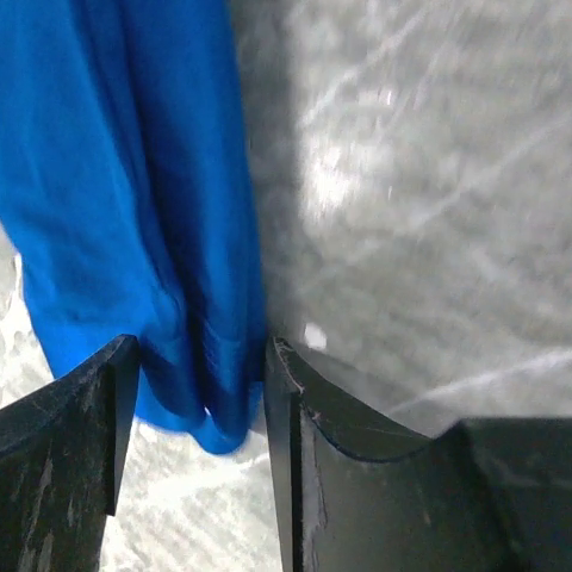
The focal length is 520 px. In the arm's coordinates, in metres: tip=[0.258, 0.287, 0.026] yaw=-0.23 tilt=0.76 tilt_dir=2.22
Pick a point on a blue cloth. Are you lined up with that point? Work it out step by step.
Blue cloth: at (101, 76)
Going straight down, the gripper lands at: (201, 348)
Error right in the picture ~ -0.022 m
Error up in the picture ~ 0.072 m
Picture right, in the arm's axes = (cos(yaw), sin(yaw)) = (cos(-0.23), sin(-0.23)) = (0.974, -0.228)
Picture up, in the arm's axes = (-sin(yaw), cos(yaw)) = (0.228, 0.974)
Move = error right * picture right + error up * picture up = -0.022 * (0.974, -0.228) + 0.072 * (0.228, 0.974) = (-0.005, 0.075) m
New position = tip + move = (0.258, 0.287) + (-0.005, 0.075) = (0.253, 0.362) m
Length of the move = sqrt((-0.005)**2 + 0.075**2) = 0.075 m
Lined up (within 0.02 m)? 0.075 >= 0.02, so no
